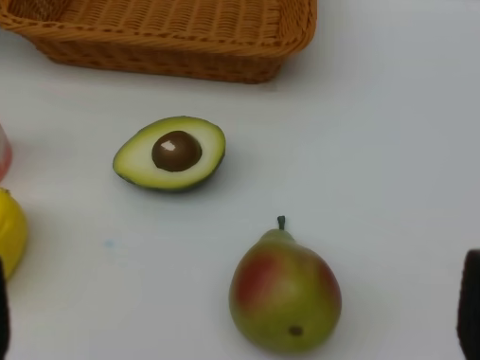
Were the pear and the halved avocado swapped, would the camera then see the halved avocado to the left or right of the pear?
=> right
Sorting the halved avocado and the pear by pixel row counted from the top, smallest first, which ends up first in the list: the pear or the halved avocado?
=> the halved avocado
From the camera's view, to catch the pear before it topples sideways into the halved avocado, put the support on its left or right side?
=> left
